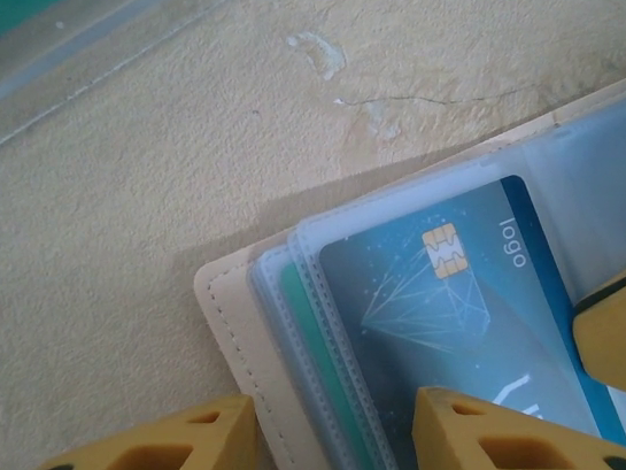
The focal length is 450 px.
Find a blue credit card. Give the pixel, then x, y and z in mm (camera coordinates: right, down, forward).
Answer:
(460, 307), at (33, 16, 98)

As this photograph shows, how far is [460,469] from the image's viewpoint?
0.196ft

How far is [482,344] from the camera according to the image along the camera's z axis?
9.8cm

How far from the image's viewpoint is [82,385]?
9.7 centimetres

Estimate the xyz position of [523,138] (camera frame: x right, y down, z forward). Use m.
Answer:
(0.056, -0.026, 0.118)

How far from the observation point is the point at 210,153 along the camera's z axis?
10.6 cm

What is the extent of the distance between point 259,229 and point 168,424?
46 millimetres

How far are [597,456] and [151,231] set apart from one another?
9.3 centimetres

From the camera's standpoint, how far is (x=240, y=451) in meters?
0.080

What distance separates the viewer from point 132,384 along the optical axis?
3.88 inches

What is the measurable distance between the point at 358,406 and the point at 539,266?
0.053 metres

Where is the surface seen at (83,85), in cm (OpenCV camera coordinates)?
(-5.2, -3.4, 10.3)

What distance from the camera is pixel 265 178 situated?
10.7cm

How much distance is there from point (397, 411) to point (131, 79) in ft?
0.315

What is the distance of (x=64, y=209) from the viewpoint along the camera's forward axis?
0.100m
